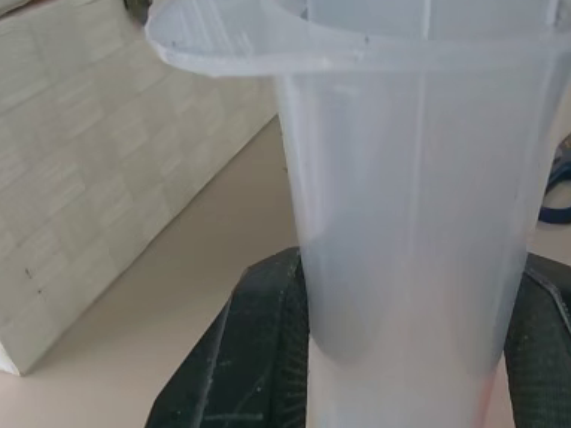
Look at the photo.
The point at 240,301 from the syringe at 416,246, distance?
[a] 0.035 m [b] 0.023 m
[b] 0.023 m
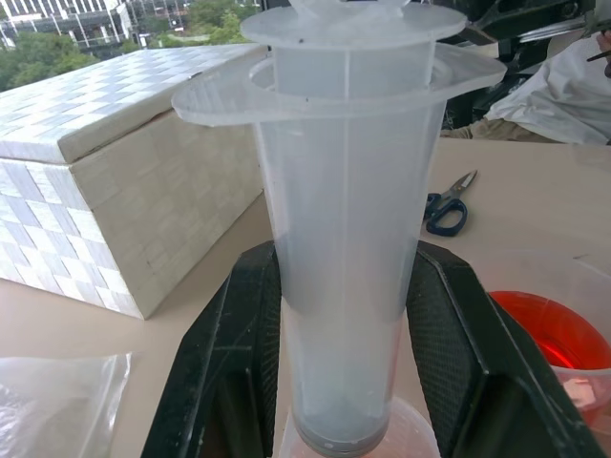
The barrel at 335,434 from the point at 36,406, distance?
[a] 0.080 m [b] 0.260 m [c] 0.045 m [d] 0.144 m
[b] 0.260 m
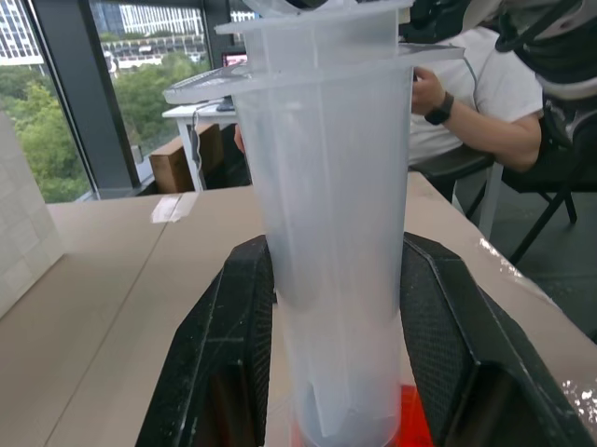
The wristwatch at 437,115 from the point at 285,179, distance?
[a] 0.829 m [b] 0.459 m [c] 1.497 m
[a] 0.829 m
